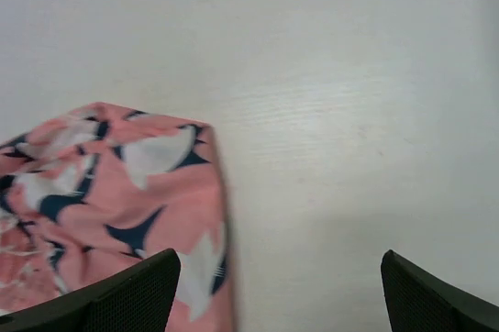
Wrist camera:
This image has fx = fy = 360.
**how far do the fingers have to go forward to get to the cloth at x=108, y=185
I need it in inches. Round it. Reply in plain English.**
The axial distance from the jaws to the cloth at x=108, y=185 is 5 inches.

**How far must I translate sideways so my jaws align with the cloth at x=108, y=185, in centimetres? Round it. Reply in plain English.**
With respect to the gripper tips, the lateral displacement of the cloth at x=108, y=185 is 16 centimetres left.

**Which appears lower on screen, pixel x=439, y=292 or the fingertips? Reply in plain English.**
In the image, pixel x=439, y=292 appears lower than the fingertips.

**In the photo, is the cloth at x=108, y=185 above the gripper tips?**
Yes.

